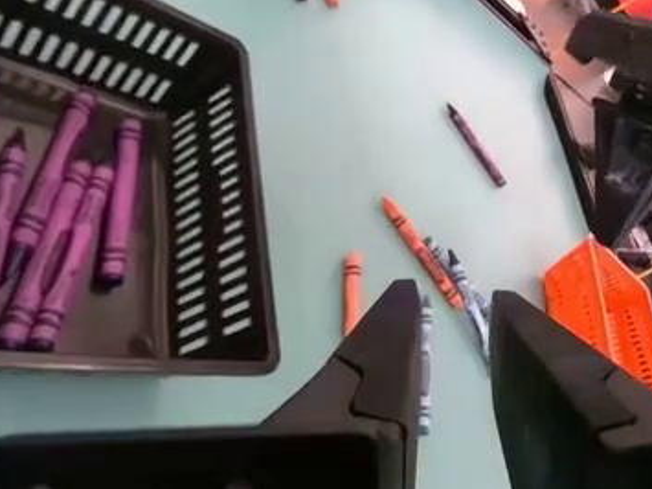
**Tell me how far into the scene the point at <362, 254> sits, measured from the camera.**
The distance from the camera to the point at <362, 254> is 14.4 inches.

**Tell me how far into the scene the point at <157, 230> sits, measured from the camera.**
The distance from the camera to the point at <157, 230> is 10.8 inches.

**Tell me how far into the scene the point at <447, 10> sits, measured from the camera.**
The distance from the camera to the point at <447, 10> is 25.1 inches.

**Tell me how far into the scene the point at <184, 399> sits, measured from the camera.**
The distance from the camera to the point at <184, 399> is 9.9 inches.

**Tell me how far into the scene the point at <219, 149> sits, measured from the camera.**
The distance from the camera to the point at <219, 149> is 10.6 inches.

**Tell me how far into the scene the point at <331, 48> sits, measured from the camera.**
The distance from the camera to the point at <331, 48> is 17.2 inches.

